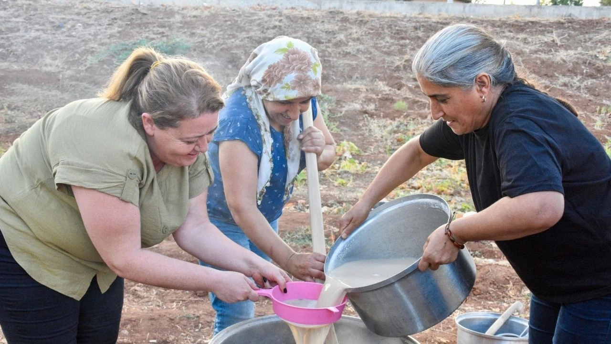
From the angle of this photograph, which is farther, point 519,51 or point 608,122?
point 519,51

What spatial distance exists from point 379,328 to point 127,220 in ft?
3.11

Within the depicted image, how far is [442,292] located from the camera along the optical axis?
2.01 meters

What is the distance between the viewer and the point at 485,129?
1969mm

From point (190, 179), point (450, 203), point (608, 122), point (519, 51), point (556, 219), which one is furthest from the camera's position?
point (519, 51)

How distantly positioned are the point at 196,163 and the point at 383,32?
12747 mm

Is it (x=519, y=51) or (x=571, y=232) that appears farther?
(x=519, y=51)

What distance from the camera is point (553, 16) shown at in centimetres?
1602

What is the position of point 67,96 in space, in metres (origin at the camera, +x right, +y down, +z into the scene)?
(-4.21, -1.34, 10.30)

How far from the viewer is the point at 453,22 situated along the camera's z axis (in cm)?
1448

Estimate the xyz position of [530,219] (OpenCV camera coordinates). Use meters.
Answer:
(0.66, 0.14, 1.71)

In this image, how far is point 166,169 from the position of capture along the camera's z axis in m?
2.01

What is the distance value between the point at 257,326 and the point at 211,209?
0.68m

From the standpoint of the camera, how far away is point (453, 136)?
2.33 m

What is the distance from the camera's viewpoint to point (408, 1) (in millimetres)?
16656

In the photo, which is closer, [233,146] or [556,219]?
[556,219]

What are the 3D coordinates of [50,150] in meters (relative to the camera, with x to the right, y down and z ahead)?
(-0.78, -0.07, 1.79)

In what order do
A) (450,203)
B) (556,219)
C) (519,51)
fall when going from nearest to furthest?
(556,219)
(450,203)
(519,51)

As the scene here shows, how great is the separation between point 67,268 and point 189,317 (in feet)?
5.83

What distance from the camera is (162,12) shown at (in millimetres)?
14258

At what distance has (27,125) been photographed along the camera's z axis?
345 inches

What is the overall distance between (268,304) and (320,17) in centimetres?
1180

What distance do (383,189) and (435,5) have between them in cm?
1481
